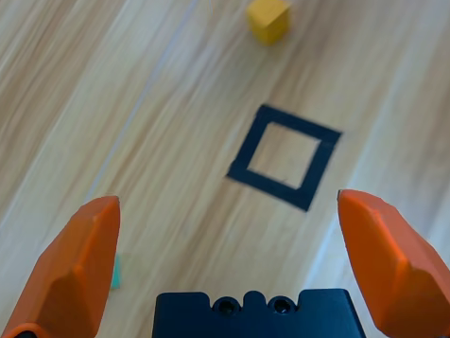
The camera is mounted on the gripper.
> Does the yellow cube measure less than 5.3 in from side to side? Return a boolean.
True
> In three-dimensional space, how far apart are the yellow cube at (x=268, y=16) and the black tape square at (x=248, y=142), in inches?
5.9 in.
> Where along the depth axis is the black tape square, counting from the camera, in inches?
17.6 in.
